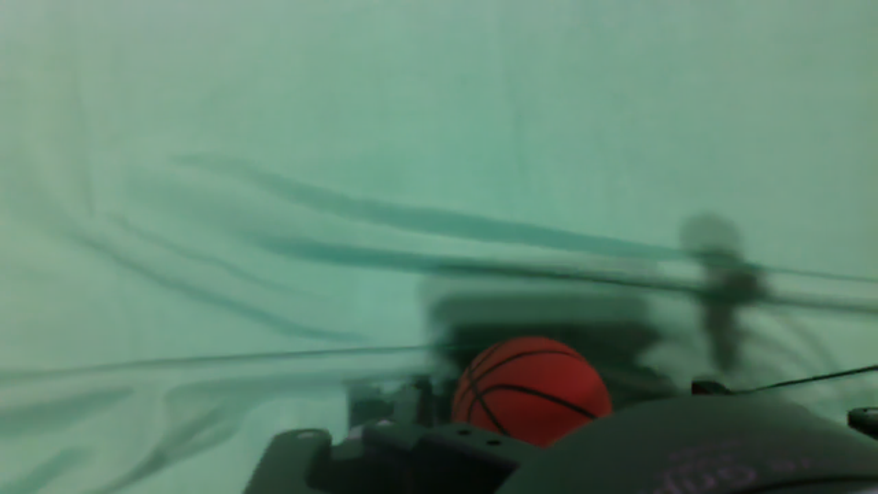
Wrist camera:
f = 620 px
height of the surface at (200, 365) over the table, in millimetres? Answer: Roughly 0mm
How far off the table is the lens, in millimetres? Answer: Roughly 267mm
